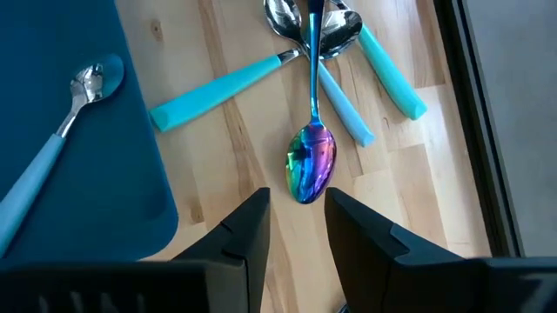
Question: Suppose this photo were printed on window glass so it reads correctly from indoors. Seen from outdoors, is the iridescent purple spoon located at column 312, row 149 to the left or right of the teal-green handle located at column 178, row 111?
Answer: left

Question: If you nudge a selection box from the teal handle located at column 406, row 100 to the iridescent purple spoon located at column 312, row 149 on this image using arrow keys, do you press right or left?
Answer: left

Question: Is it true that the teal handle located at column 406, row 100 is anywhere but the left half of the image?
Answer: yes

